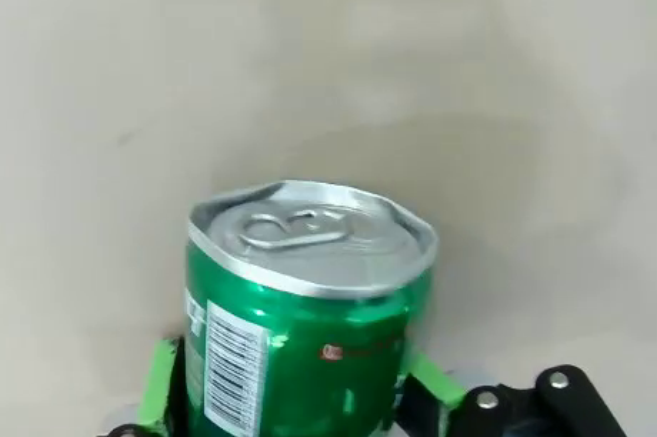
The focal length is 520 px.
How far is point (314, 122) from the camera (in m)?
0.126
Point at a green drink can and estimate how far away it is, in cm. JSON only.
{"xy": [309, 273], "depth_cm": 8.7}
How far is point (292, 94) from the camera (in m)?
0.124
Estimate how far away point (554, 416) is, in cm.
8.6
